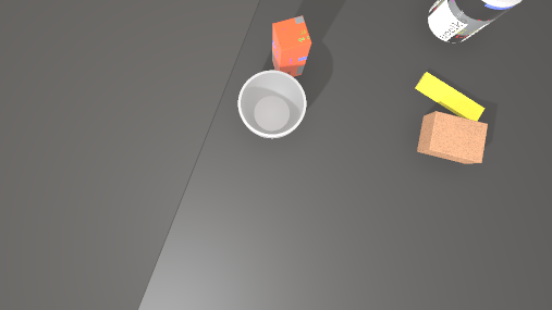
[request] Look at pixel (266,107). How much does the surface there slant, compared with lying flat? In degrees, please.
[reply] 0
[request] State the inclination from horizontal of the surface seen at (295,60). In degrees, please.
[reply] 90
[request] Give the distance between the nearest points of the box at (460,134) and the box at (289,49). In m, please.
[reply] 0.192
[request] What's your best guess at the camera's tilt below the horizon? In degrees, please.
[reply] 86
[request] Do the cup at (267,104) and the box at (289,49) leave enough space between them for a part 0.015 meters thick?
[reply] No
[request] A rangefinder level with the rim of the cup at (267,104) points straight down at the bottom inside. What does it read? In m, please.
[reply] 0.066
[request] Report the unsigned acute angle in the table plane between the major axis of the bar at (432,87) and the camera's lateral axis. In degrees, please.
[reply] 34
